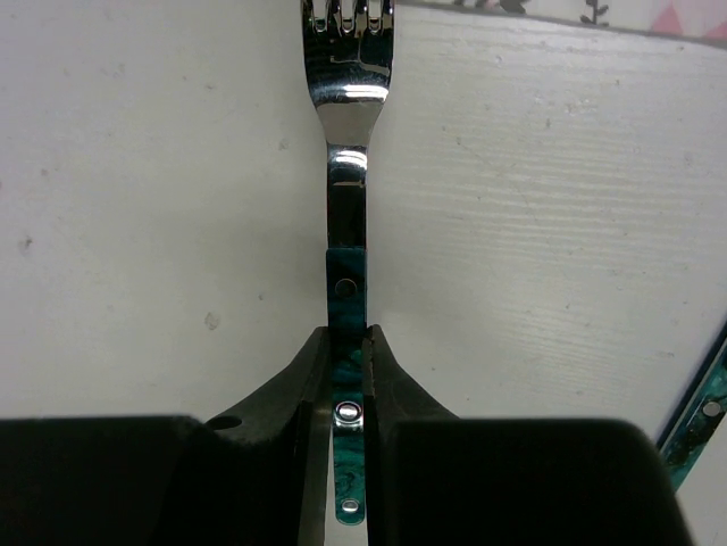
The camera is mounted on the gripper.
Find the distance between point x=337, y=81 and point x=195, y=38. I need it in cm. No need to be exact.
~8 cm.
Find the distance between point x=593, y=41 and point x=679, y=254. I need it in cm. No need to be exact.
~9 cm.
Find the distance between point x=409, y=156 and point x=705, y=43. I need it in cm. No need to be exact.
~11 cm.
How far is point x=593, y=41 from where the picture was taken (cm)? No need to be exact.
~16 cm.
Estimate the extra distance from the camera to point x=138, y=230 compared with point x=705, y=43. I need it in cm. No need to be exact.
~4 cm.
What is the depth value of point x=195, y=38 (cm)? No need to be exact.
~17 cm.
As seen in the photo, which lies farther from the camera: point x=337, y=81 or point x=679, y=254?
Point x=679, y=254.
